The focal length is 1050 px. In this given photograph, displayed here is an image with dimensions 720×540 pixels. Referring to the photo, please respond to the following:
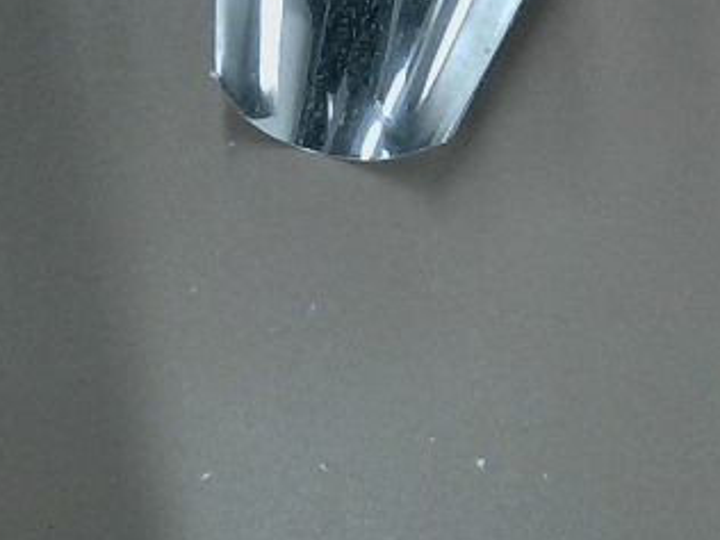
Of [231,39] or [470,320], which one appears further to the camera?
[470,320]

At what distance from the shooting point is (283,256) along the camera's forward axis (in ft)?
1.003

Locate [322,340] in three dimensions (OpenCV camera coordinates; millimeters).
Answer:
(-11, 21, 309)

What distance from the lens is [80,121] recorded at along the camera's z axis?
298 mm

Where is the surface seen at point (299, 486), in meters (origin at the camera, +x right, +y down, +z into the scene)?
(-0.018, 0.064, 0.313)

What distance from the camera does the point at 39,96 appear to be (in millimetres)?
297

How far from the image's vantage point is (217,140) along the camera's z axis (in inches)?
11.85

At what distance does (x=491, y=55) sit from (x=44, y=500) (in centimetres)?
18.1

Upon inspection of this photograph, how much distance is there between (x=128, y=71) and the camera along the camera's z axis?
0.297m

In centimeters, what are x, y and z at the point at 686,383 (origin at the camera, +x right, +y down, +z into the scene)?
(9.6, 3.3, 31.6)

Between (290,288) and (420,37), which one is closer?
(420,37)

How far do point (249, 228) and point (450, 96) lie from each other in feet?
0.226

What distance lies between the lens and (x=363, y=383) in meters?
0.311

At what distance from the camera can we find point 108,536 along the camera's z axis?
1.021ft

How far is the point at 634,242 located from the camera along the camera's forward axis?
1.020 feet

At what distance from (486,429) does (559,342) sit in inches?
1.31

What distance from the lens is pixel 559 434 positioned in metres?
0.316

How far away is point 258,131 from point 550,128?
84mm

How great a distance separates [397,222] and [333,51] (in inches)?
2.11
